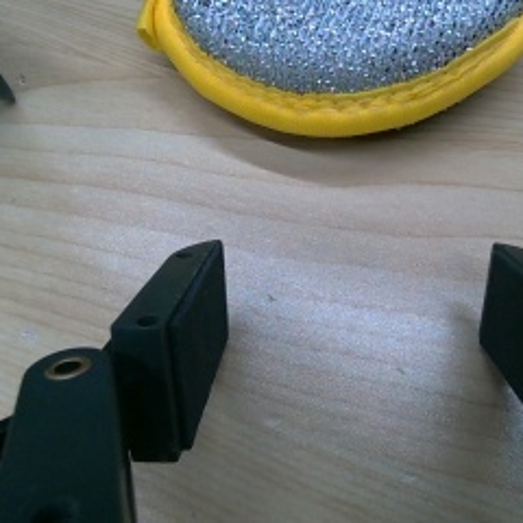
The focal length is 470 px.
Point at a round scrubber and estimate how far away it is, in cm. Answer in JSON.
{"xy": [323, 68], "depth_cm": 11.3}
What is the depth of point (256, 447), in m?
0.098
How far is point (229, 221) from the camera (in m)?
0.123
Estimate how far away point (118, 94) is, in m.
0.144
